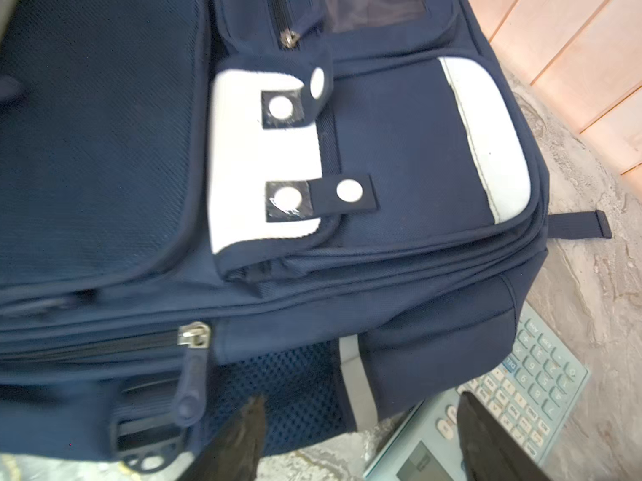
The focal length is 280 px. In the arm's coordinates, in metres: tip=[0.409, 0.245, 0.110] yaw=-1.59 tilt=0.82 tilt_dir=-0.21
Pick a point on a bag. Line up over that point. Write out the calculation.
Bag: at (263, 193)
Spot straight below the gripper: (339, 391)
Gap right in the image ≈ -0.042 m
Gap up in the image ≈ 0.087 m
Image right, in the arm's axes = (cos(yaw), sin(yaw)) = (cos(-1.59), sin(-1.59)) = (-0.019, -1.000)
Image up, in the arm's axes = (-sin(yaw), cos(yaw)) = (1.000, -0.019)
Move = gap right × image right + gap up × image up = -0.042 × (-0.019, -1.000) + 0.087 × (1.000, -0.019) = (0.088, 0.040) m
Goal = tip + move = (0.409, 0.245) + (0.088, 0.040) = (0.497, 0.285) m
Distance to move = √(0.088² + 0.040²) = 0.097 m
Lined up before the move (within 0.02 m)? 0.097 ≥ 0.02, so no
